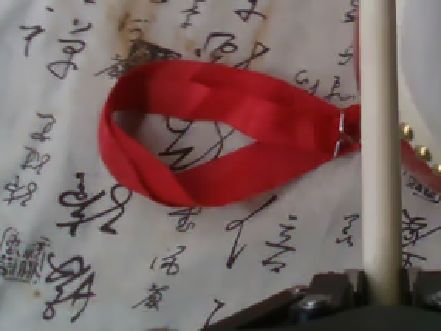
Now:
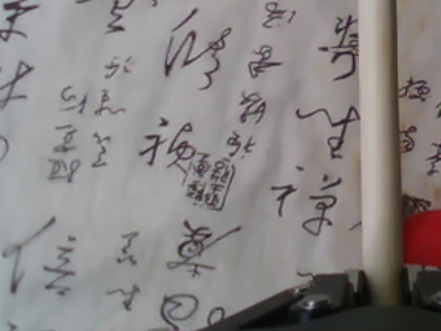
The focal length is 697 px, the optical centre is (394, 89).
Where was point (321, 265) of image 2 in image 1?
[62, 107]
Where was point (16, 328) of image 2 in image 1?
out of view
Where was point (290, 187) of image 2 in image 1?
[38, 28]
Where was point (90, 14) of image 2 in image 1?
out of view
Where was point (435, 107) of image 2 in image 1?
out of view
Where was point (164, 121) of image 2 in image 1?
out of view
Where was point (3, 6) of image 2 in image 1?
out of view
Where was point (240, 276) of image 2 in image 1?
out of view
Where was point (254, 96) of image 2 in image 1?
out of view
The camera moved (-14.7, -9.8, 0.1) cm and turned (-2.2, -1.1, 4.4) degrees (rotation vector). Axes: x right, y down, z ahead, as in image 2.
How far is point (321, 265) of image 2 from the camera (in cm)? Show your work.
Match in image 1: (62, 107)
Lens distortion: small
Without the rotation = (62, 107) rotated by (2.2, 1.1, -4.4) degrees = (80, 105)
Disparity in x = 80 - 321 = -241 px
Pixels from centre = 80 - 394 = -314 px
Depth = (focal length × move right - pixels from centre × move ahead) / disparity = (697 × (-14.7) - (-314) × 0.1) / (-241) = (-10245.9 - (-31.4)) / (-241) = -10214.5 / (-241) = 42.4 cm
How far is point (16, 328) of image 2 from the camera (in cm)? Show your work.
Match in image 1: out of view, so can't triangulate
Estimated depth ≈ 42.4 cm
